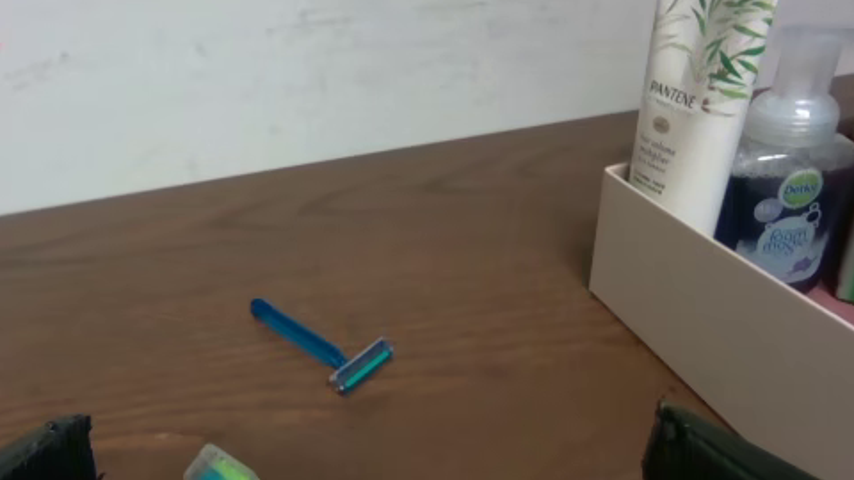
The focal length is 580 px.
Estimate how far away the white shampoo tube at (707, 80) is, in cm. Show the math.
Real span ≈ 5.1 cm
Endpoints: (647, 64), (752, 93)
Span in pixels = √((752 - 647)² + (93 - 64)²) = 109 px
Depth = focal length × real span / span in pixels = 580 × 5.1 / 109 = 27.1 cm
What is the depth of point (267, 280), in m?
0.440
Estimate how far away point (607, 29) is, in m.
0.605
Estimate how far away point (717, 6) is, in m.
0.264
